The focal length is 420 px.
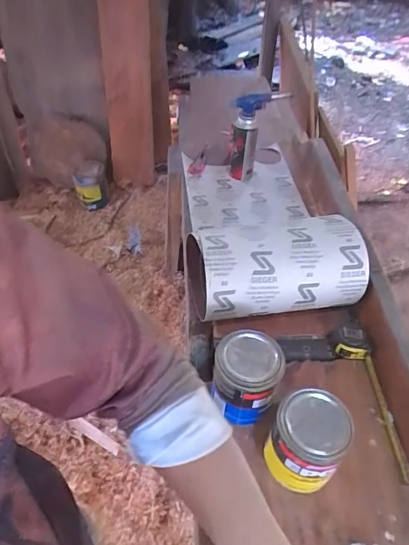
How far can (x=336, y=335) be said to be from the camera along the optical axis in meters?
0.774

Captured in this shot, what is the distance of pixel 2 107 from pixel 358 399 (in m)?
1.942

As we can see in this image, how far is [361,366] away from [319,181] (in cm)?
48.2

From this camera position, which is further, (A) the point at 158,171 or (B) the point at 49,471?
(A) the point at 158,171

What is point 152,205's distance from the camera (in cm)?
202.6

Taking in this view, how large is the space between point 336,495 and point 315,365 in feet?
0.711

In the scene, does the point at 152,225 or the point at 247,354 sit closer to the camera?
the point at 247,354

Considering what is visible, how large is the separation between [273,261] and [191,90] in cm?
158.8

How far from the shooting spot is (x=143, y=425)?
36.4 cm

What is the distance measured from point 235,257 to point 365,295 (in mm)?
265

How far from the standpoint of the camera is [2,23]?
1.803m

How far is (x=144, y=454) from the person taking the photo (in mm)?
373

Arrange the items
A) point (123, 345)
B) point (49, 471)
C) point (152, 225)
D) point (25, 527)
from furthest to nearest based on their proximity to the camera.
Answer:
point (152, 225) > point (49, 471) > point (123, 345) > point (25, 527)

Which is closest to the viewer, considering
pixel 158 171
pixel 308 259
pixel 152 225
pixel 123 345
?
pixel 123 345

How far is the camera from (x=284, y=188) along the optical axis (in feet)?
3.708

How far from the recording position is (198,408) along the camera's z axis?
374 millimetres

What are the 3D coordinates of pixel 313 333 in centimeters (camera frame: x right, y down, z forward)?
(21.3, 12.0, 82.1)

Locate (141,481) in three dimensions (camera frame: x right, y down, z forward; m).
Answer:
(-0.177, 0.591, 1.183)

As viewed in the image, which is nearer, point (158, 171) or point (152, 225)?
point (152, 225)

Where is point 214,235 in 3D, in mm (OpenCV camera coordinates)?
(19, -67, 763)

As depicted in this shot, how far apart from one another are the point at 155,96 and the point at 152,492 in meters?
1.572

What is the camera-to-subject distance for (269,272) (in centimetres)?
73.6

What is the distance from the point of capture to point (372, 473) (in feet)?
2.119
